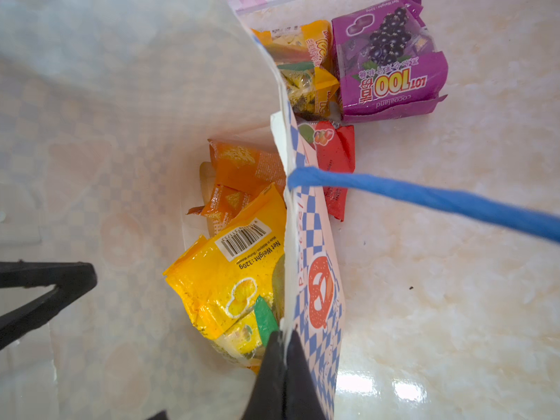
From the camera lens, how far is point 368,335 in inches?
12.47

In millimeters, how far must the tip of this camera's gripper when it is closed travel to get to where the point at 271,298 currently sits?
122

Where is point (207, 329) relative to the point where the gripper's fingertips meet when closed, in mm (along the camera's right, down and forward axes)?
(-61, 44, 105)

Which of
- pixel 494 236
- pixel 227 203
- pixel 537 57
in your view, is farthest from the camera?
pixel 537 57

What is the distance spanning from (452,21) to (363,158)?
0.247 meters

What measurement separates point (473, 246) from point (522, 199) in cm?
8.2

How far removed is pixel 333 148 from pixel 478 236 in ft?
0.707

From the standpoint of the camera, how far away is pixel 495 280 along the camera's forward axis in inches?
11.40

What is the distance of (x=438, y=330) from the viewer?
29.6 centimetres

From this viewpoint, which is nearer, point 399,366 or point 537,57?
point 399,366

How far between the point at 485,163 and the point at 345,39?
250mm

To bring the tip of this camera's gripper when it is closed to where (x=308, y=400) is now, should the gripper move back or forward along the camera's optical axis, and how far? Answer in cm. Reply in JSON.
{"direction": "back", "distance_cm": 3.3}

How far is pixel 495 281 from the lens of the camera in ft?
0.949

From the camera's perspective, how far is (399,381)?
0.297m

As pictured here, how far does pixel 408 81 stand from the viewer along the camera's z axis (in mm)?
299

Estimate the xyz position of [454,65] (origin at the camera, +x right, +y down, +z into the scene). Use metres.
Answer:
(0.264, -0.204, 0.353)

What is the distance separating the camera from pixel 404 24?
309 millimetres

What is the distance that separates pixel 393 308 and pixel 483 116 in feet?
0.925

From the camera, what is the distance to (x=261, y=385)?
6.6 centimetres

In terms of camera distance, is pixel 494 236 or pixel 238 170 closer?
pixel 238 170

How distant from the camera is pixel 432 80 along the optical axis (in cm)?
29.3

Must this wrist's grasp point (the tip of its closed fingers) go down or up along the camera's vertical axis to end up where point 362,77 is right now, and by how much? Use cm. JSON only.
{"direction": "up", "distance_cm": 21.7}

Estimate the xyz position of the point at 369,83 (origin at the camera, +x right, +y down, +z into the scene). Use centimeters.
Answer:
(11.8, -15.8, 31.2)

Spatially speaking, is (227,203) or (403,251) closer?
(227,203)

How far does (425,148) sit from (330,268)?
28.3 centimetres

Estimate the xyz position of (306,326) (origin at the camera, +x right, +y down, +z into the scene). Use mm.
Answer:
(12, 51, 109)

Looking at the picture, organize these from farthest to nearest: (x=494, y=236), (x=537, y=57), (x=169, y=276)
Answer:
1. (x=537, y=57)
2. (x=494, y=236)
3. (x=169, y=276)
